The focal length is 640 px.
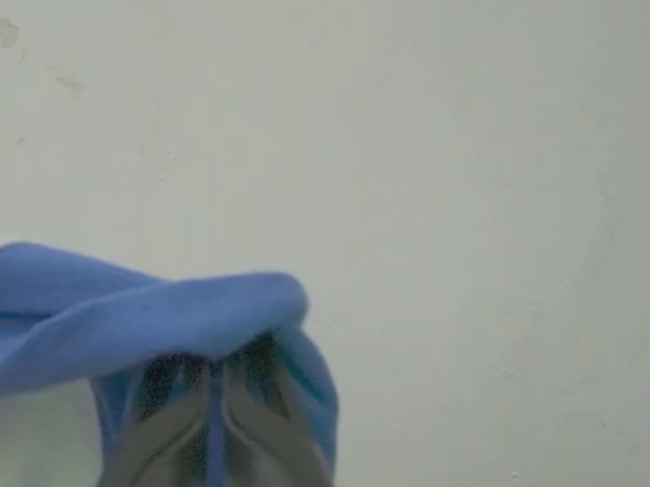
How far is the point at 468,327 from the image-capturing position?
0.341 meters

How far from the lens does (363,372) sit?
346 mm

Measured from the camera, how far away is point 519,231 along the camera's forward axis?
336 millimetres

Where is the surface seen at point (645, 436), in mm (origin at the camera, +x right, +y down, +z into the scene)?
(159, 97, 345)

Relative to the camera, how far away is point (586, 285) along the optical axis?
337 mm

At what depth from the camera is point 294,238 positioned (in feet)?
1.134

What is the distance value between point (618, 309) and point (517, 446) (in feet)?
0.282

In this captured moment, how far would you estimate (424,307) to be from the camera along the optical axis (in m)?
0.342

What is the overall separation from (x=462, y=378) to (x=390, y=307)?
5.2 cm

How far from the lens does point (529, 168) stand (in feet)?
1.109

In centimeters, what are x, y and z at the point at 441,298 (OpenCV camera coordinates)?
(5.9, 2.9, 34.1)

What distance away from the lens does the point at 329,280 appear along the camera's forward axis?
1.130ft

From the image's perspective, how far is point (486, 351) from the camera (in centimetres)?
34.2

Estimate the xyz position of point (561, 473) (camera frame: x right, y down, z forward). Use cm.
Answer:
(12.1, 11.9, 35.0)
